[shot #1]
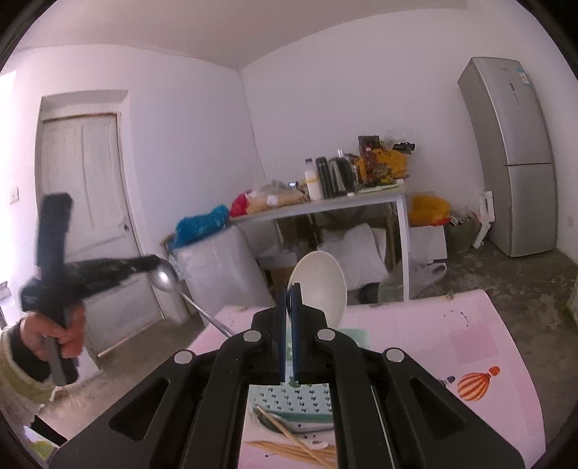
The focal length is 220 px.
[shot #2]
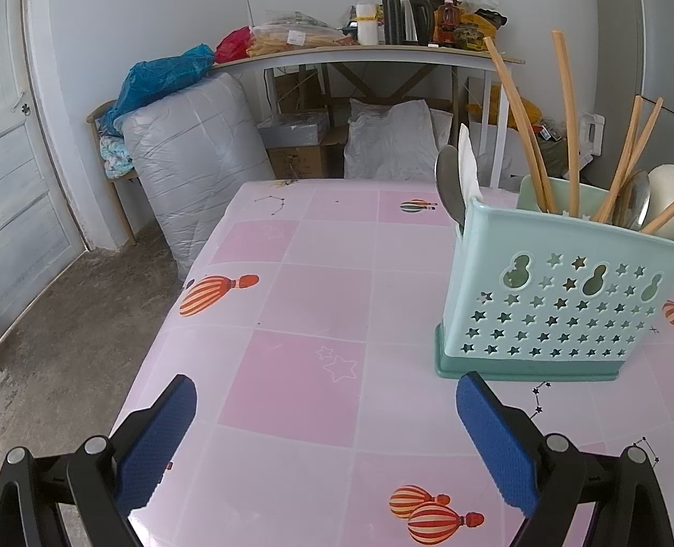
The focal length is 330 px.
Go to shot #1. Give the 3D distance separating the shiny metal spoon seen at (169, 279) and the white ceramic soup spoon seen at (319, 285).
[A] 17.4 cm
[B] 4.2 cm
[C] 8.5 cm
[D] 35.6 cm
[A] 17.4 cm
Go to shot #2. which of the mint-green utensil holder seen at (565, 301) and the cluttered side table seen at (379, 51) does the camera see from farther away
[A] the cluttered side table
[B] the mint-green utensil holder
[A] the cluttered side table
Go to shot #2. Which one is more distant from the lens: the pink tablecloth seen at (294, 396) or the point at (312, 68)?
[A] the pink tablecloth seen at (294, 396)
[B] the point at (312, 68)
[B] the point at (312, 68)
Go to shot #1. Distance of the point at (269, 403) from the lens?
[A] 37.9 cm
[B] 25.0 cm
[B] 25.0 cm
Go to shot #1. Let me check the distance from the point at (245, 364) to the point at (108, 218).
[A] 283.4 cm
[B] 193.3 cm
[B] 193.3 cm
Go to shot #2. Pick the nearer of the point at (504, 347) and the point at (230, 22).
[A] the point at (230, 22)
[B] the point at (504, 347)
[B] the point at (504, 347)
